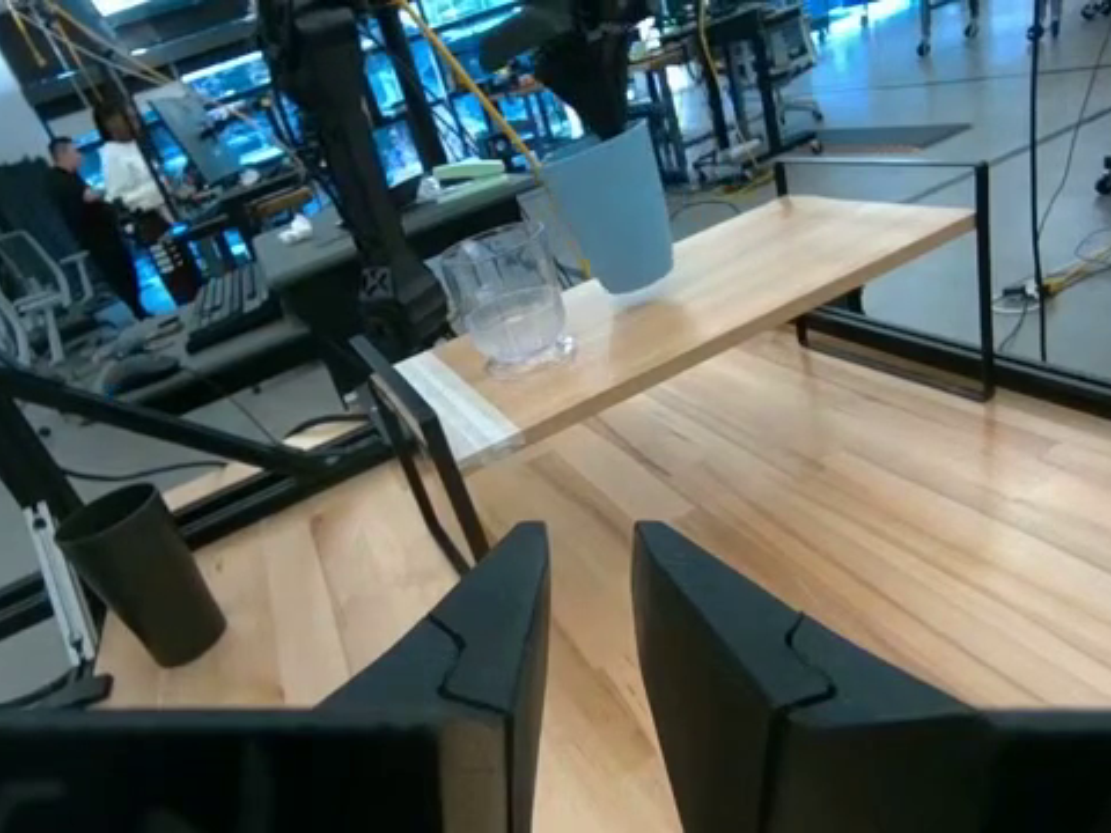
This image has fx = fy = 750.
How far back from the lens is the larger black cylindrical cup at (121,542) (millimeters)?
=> 528
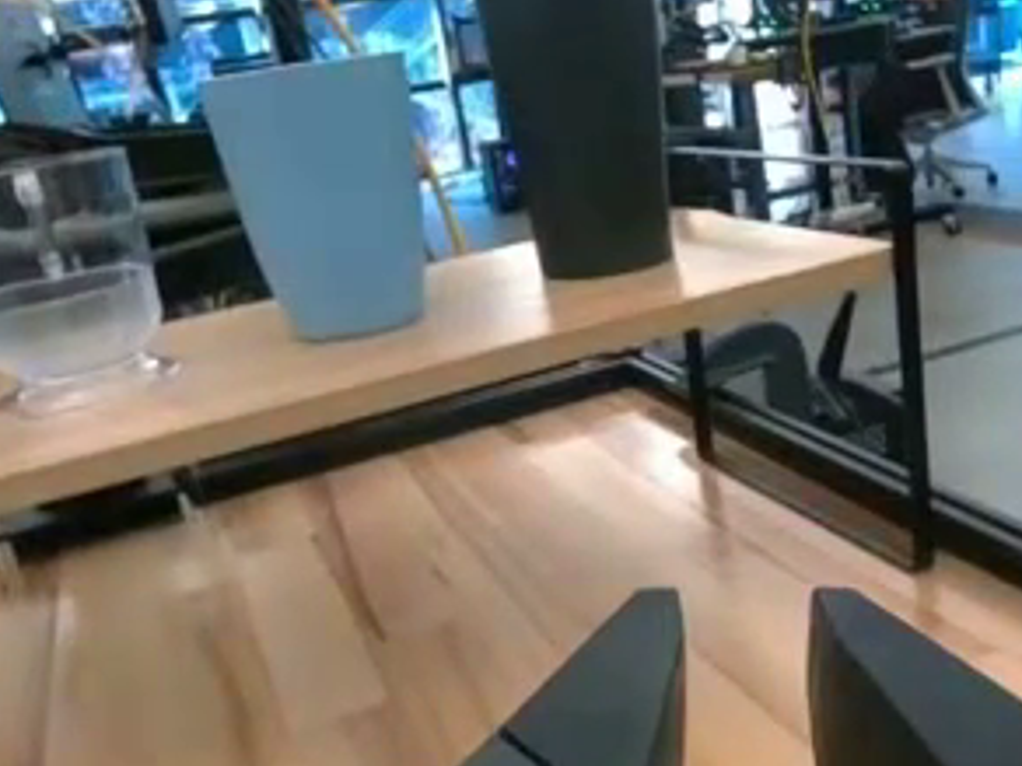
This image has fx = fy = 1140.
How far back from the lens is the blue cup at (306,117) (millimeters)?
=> 410
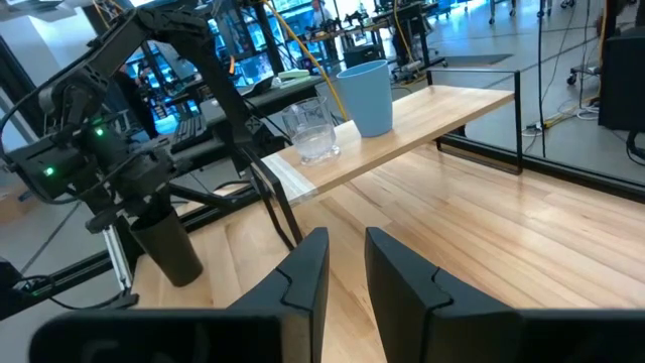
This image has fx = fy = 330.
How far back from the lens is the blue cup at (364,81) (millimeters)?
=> 475
